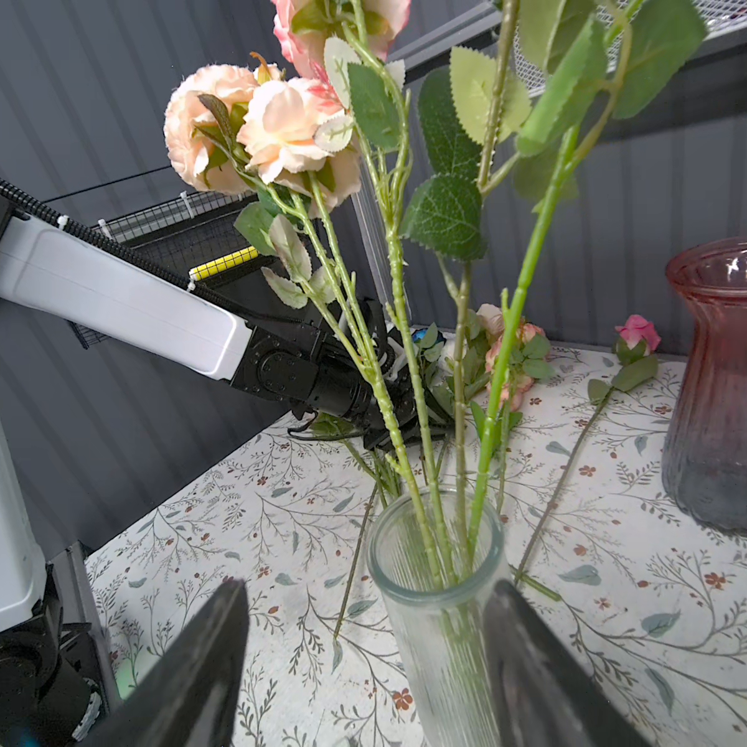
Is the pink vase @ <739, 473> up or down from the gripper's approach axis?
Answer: Down
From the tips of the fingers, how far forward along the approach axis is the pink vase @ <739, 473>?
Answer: 0.191 meters
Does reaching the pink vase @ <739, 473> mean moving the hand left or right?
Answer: Right
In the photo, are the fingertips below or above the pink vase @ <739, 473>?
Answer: Below
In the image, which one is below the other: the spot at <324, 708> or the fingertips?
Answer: The spot at <324, 708>
